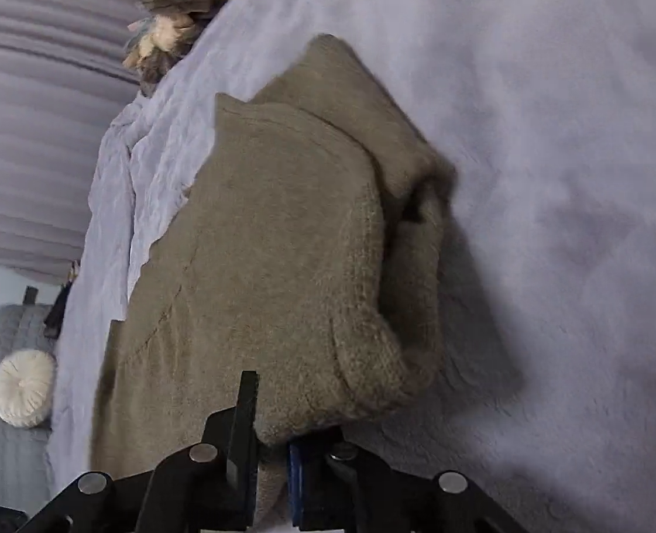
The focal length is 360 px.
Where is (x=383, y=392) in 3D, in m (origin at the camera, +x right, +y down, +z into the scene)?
(0.014, 0.029, 0.081)

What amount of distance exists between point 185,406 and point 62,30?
1835mm

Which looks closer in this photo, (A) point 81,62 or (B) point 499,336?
(B) point 499,336

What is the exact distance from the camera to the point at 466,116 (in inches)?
4.46

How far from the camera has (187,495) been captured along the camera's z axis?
0.058 m

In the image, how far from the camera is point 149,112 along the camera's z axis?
590 mm

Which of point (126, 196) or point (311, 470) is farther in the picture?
point (126, 196)

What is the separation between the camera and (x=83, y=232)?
1.806 metres

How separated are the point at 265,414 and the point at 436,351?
4.8 cm

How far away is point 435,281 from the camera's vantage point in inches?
3.97

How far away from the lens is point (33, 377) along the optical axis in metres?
1.076

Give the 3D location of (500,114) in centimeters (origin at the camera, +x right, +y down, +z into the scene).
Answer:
(5.9, -5.0, 10.2)

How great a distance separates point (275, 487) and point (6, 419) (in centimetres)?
159.3

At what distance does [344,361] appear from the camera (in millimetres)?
84

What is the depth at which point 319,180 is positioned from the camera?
6.35 inches

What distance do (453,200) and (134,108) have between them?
1.323 metres

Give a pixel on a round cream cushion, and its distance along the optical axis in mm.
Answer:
(20, 387), 1026 mm

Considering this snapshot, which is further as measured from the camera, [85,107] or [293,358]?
[85,107]
